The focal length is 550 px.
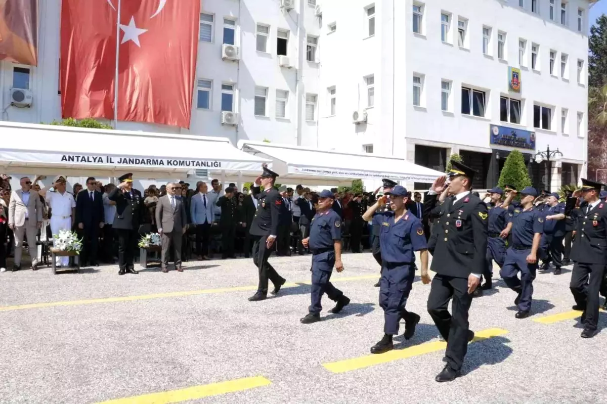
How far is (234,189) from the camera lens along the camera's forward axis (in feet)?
48.1

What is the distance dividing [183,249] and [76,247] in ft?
10.4

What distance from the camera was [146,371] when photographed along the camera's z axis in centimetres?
497

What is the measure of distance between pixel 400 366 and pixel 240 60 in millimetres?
23527

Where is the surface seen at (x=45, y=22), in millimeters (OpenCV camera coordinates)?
(-10249, -7127, 21688)

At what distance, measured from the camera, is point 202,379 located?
15.7ft

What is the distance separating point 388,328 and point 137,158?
892 cm

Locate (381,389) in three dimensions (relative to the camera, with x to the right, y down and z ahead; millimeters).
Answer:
(659, 1582, 4605)

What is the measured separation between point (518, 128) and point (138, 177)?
79.5 ft

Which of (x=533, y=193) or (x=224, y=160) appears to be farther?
(x=224, y=160)

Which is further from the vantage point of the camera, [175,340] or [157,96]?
[157,96]

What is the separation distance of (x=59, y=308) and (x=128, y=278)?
2.91 m

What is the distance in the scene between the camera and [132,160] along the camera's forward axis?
42.0 ft

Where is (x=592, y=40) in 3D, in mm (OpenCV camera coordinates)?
(30999, -17303, 58594)

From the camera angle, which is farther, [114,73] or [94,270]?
[114,73]

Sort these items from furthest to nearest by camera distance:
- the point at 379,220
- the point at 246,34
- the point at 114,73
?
the point at 246,34, the point at 114,73, the point at 379,220

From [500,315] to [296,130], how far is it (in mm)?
22207

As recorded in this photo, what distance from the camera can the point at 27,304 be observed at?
7.84 m

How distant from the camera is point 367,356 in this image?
560cm

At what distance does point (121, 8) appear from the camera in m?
23.1

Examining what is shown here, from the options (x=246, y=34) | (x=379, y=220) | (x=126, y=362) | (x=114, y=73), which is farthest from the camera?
(x=246, y=34)

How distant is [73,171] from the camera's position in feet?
50.2

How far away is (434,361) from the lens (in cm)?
545
